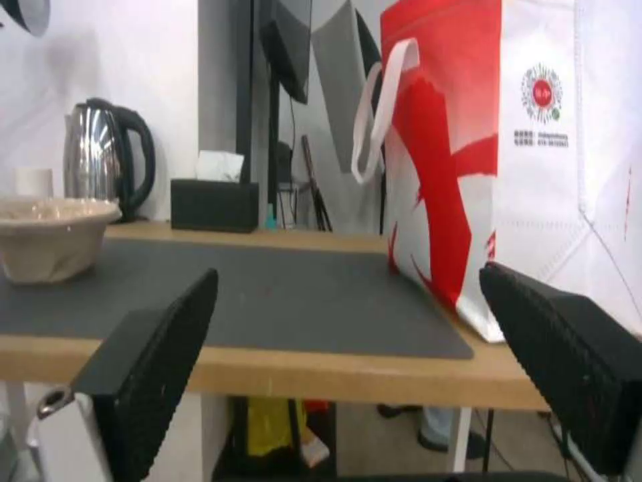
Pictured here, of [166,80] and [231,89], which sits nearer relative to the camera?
[166,80]

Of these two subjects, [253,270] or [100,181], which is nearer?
[253,270]

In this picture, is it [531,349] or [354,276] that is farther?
[354,276]

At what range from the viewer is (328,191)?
2998 mm

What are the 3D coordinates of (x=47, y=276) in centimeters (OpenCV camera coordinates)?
(-34.7, 3.5, 40.4)

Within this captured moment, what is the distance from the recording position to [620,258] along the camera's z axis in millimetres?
342

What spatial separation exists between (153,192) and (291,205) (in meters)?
1.323

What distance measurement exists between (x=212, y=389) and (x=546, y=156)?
359 mm

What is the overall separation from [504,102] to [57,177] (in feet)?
3.778

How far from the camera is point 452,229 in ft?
1.138

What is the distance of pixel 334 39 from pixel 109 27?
126.4 cm

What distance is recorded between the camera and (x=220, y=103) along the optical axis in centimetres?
104.1

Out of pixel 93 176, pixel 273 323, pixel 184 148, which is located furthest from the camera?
pixel 184 148

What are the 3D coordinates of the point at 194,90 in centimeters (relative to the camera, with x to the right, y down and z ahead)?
(-36.1, -31.2, 90.4)

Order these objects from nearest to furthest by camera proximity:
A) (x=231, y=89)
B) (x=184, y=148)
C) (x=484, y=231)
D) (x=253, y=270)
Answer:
(x=484, y=231) → (x=253, y=270) → (x=184, y=148) → (x=231, y=89)

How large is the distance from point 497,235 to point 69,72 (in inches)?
43.67

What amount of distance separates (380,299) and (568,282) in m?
0.212

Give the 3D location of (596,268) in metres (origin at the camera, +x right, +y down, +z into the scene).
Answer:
(0.287, 0.023, 0.340)

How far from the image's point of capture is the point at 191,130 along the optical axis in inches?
36.26

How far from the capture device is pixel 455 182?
339 millimetres

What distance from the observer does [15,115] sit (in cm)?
92.2

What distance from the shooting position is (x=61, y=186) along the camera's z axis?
0.946 m

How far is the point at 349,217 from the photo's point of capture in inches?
119.09
